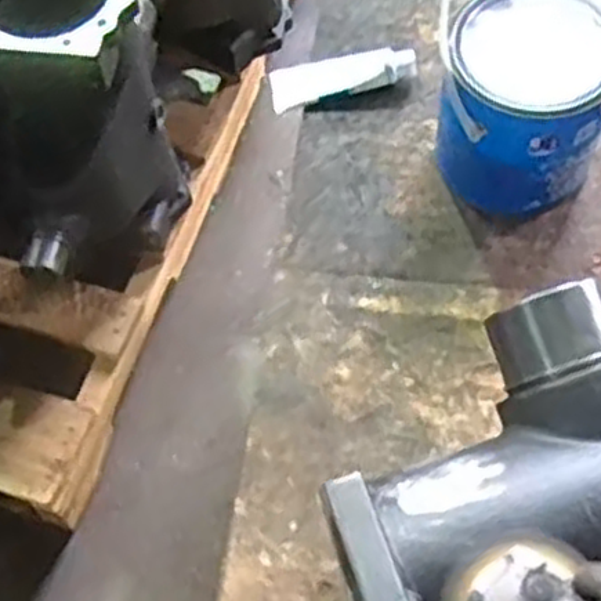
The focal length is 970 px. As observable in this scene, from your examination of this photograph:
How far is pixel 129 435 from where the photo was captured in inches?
54.92

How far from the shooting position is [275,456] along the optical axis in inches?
33.92

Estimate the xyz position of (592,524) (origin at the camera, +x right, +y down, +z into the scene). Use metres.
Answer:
(0.189, 0.145, 0.631)

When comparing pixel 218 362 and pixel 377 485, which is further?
pixel 218 362

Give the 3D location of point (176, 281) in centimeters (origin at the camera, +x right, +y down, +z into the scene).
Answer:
(-19.1, -3.0, 149.7)

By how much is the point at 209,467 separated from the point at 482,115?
0.769 meters

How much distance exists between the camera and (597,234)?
94.4 centimetres

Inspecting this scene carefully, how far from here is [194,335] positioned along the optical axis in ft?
4.884

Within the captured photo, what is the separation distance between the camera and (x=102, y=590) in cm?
127.8

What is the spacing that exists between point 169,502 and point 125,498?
6.4 centimetres

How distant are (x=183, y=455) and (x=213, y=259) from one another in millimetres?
317

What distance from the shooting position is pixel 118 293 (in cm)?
137.4

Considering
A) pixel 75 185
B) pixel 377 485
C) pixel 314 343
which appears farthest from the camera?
pixel 75 185

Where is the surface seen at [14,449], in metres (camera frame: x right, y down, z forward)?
(-0.369, 0.193, 1.263)

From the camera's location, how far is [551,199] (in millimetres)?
936

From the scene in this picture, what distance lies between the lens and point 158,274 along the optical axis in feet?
4.624

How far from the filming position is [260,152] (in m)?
1.646

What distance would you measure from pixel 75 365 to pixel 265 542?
66.3cm

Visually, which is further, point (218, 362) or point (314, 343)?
point (218, 362)

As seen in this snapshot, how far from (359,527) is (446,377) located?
0.264 metres

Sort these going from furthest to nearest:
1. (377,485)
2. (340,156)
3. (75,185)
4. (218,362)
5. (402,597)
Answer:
(218,362), (75,185), (340,156), (377,485), (402,597)

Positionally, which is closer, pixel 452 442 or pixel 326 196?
pixel 452 442

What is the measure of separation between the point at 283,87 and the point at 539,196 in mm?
303
